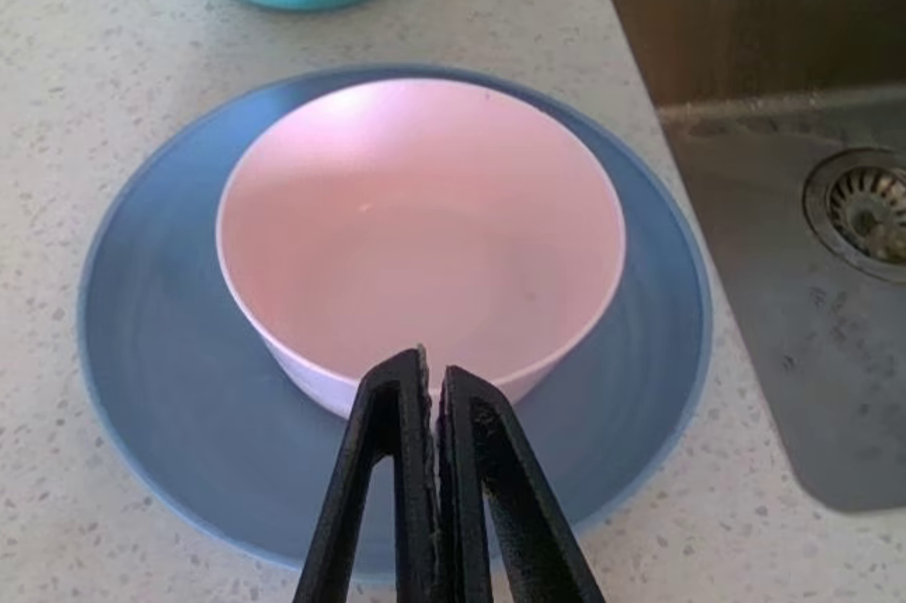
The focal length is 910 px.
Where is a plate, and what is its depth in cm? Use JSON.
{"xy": [164, 375], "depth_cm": 26.9}
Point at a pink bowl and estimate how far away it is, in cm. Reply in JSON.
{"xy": [418, 227], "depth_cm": 30.6}
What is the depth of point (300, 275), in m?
0.295
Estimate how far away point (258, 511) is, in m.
0.248
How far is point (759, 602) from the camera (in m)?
0.266
